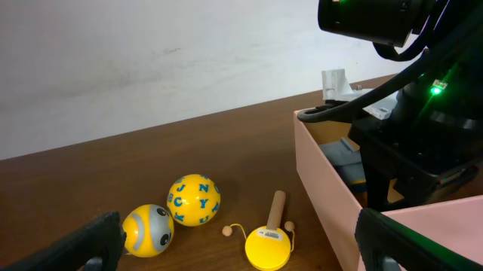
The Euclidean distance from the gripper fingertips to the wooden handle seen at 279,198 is 22.9 cm.
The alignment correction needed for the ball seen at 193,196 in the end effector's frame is 5.6 cm left and 11.4 cm down.
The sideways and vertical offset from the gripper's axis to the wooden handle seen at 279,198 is 4.8 cm right and 13.8 cm down.
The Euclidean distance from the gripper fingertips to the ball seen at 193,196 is 19.7 cm.
